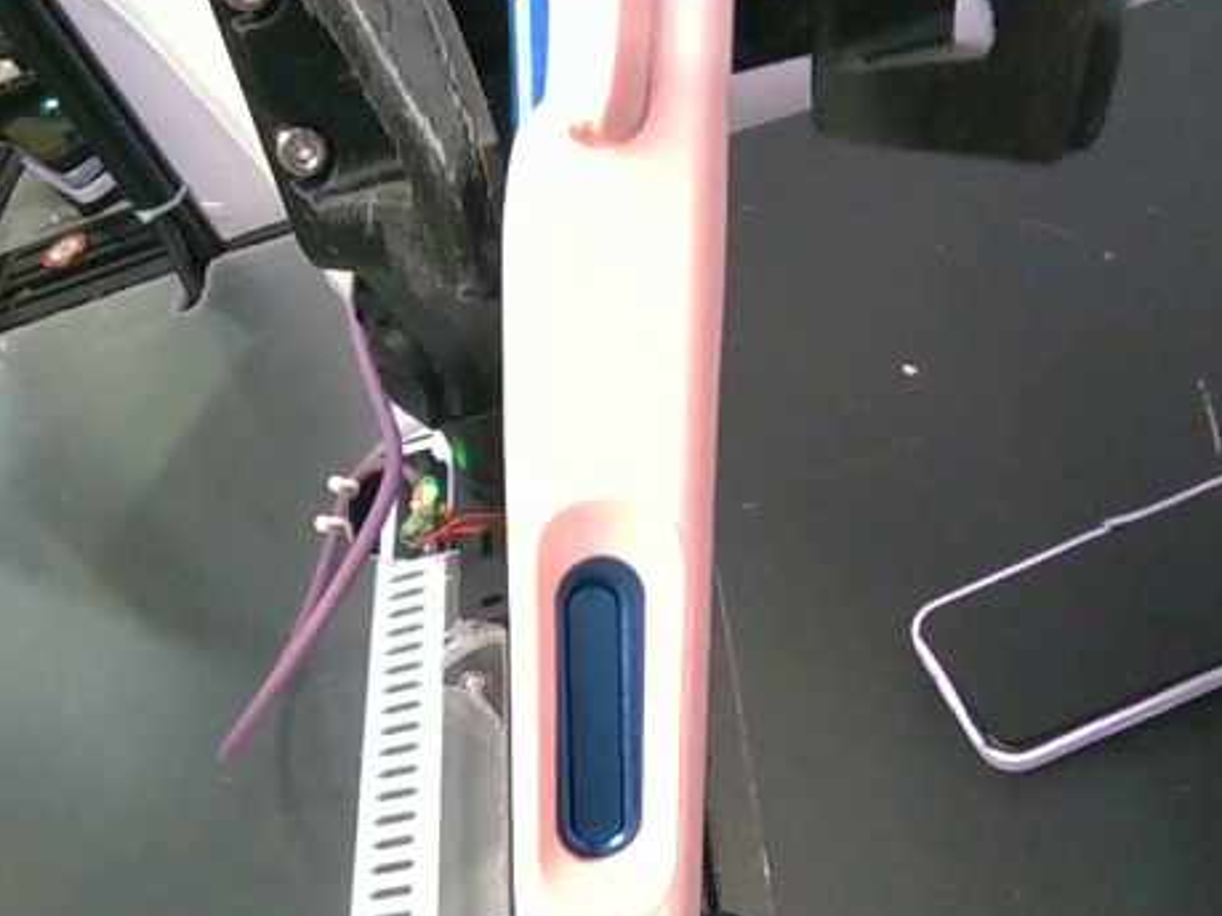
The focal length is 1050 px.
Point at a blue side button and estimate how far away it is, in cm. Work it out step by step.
Location: (603, 600)
Edges: (600, 560), (600, 856)
Size in the image = 856 - 560 = 296 px
Physical size ≈ 1.9 cm
Distance from the camera = focal length * physical size / size in the image = 1050 * 1.9 / 296 = 6.7 cm
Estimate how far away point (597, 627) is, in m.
0.064
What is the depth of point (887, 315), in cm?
52.9
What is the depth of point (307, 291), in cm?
70.7
